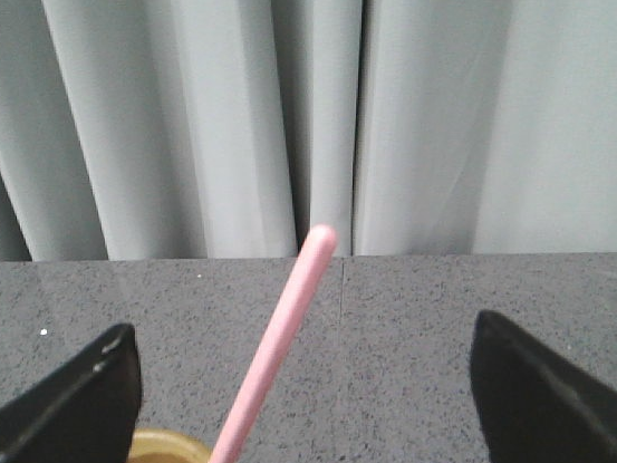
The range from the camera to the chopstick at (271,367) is 16.7 centimetres.
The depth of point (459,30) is 42.6 centimetres.
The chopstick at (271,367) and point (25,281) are 43.2 centimetres apart.
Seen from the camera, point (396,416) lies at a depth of 36.1 centimetres.
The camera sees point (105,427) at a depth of 9.7 centimetres.
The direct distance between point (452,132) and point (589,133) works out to 10.8 centimetres.
